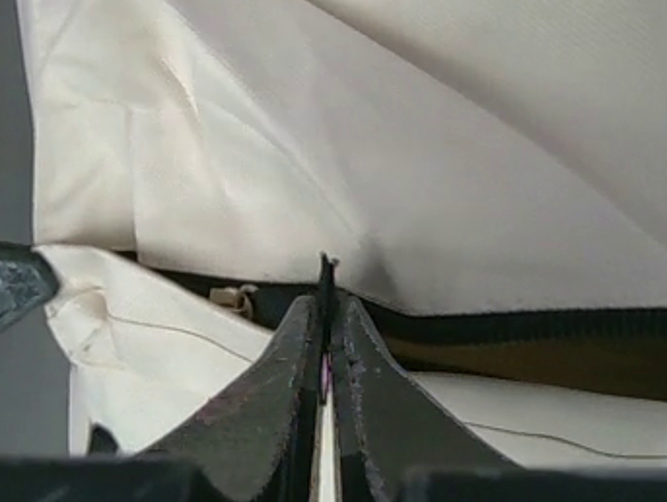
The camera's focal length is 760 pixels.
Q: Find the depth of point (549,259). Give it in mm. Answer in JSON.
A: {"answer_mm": 176}
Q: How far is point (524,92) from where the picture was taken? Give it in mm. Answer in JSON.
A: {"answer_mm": 176}
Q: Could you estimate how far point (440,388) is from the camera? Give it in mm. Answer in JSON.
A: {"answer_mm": 185}
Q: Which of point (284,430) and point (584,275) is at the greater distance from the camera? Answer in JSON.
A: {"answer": "point (584,275)"}
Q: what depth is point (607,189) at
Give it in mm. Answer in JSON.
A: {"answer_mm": 172}
